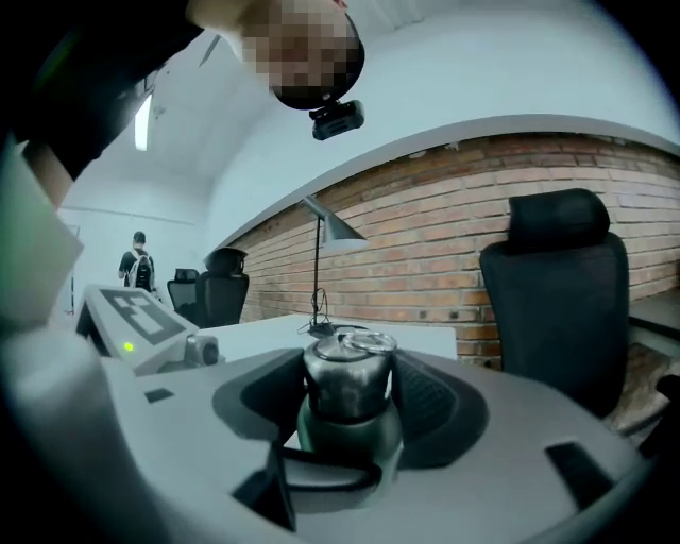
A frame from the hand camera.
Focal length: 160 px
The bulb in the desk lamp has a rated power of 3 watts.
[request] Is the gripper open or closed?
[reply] Partly open, around an object.
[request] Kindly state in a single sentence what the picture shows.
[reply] The picture shows a bottle at a gripper in an office-like room with a desk lamp, black chairs, a brick wall and two people.
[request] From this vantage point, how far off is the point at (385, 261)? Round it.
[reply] 25 in
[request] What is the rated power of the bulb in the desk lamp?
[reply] The bulb in the desk lamp is rated at 3 watts.
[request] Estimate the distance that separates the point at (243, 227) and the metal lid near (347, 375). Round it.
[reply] 62 in
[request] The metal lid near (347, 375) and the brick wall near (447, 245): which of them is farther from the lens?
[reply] the brick wall
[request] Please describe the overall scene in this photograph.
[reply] A wide-angle view shows a green bottle with a metallic top in the foreground, between the dark parts of a gripper. Behind it are a white desk with a lamp, several black office chairs, and a brick wall with a white wall above it. One person with a blurred face leans in at the top, and another wearing a backpack stands in the background.
